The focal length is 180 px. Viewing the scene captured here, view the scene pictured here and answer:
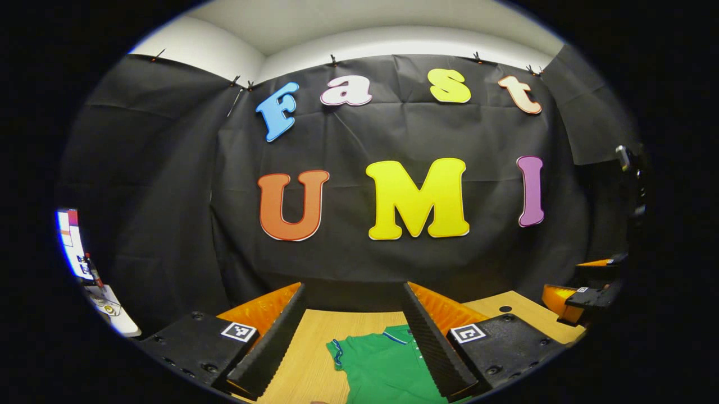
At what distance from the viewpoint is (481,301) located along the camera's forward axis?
0.503 metres

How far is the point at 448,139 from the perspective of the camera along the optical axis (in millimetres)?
559

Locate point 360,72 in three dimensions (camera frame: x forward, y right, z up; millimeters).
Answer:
(616, 12, 699)

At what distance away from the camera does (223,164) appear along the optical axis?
612mm

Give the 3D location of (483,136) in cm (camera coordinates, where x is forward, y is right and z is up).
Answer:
(52.5, 48.8, 30.4)

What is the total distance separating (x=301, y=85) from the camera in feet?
2.123

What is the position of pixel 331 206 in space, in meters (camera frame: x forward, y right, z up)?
(0.594, -0.091, -0.005)

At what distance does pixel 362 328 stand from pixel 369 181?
56.2cm

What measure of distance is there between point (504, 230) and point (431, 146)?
1.499 ft

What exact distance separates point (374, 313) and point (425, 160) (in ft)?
2.134

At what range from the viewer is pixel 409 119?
0.584m

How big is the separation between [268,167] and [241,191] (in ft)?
0.539

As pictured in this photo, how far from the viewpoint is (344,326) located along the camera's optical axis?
46.6cm

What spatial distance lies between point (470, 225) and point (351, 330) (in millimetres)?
567

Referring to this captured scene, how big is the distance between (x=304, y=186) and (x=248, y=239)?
1.102 ft

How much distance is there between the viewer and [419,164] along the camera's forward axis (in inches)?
22.60

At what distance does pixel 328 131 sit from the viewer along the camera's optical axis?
61.8 centimetres

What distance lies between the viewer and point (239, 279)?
0.598 metres
